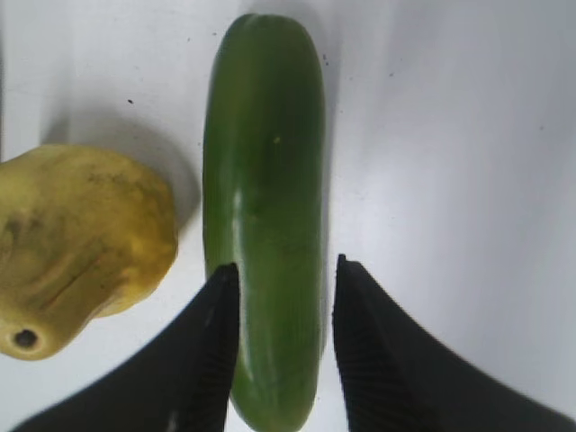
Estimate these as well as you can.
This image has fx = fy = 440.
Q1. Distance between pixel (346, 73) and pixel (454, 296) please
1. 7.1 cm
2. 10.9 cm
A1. 2

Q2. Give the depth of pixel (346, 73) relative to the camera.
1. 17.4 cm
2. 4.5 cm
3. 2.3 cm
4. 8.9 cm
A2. 1

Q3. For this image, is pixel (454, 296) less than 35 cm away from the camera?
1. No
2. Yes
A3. 2

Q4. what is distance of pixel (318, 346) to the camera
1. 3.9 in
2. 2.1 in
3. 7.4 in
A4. 3

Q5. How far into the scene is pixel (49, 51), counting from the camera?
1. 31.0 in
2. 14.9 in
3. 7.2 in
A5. 3

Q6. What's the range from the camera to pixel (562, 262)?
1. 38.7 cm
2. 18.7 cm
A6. 2

